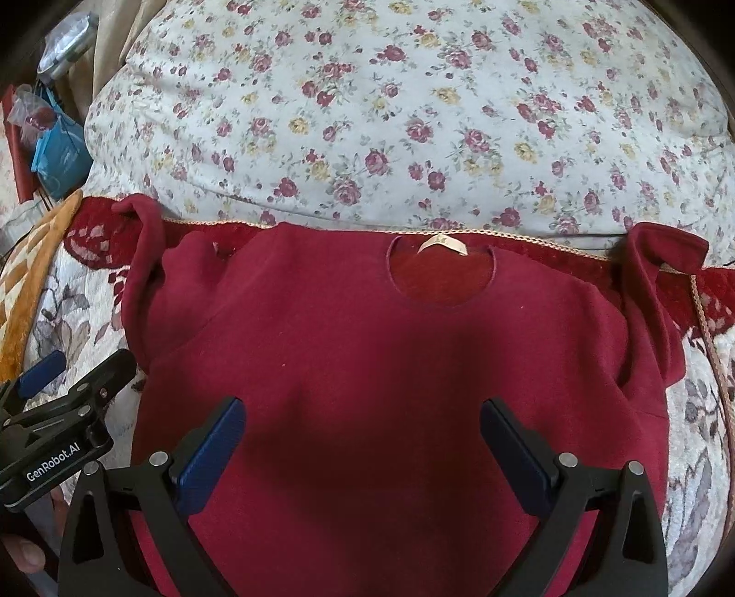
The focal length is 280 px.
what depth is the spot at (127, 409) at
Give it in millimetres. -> 160 millimetres
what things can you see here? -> a dark red top, a big floral cushion-like thing, a patterned blanket, an orange and white checked cloth, a blue bag, some clear plastic and a black gripper
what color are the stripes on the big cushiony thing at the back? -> it's not striped, it has a flower print
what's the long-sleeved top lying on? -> a patterned blanket with red trim
